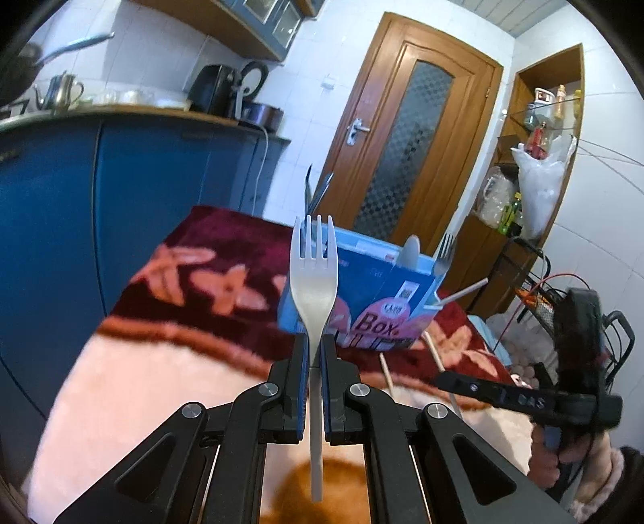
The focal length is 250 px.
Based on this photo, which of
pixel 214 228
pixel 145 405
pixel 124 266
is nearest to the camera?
pixel 145 405

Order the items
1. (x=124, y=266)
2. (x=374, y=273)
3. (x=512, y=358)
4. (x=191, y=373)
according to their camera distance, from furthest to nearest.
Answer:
(x=124, y=266), (x=512, y=358), (x=374, y=273), (x=191, y=373)

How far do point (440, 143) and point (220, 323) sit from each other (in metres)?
1.542

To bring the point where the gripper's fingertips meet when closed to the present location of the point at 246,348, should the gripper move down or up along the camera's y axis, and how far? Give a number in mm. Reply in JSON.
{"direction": "down", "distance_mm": 34}

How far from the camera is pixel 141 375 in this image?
153 mm

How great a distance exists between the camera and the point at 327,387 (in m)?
0.083

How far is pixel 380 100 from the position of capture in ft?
3.831

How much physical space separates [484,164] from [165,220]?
1.678m

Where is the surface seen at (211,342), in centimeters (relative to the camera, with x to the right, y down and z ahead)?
(-9.9, 6.2, 21.3)

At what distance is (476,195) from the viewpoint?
1219 millimetres

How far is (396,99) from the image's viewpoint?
1146mm

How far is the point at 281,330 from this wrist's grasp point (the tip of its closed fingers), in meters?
0.141

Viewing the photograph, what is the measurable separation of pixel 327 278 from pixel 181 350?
0.154 m

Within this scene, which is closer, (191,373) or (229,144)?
(191,373)

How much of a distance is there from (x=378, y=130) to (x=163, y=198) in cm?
121.1

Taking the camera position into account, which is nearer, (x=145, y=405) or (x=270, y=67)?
(x=145, y=405)

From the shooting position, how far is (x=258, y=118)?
1.139 metres

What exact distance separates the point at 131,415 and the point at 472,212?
154.7 centimetres

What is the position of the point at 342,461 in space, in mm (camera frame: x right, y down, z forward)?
(20, 143, 152)

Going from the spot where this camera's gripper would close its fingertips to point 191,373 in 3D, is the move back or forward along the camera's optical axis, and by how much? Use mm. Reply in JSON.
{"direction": "forward", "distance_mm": 48}

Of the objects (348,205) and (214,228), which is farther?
(348,205)

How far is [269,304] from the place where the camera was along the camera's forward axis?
304mm

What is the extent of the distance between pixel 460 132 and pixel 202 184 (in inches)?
57.02

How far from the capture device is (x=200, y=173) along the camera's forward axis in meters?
0.763

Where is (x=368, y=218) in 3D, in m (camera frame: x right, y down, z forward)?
(0.322, -0.358, 1.511)

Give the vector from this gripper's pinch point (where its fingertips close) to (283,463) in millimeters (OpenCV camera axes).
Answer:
(-24, 99, 9)

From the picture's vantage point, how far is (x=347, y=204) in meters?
1.488
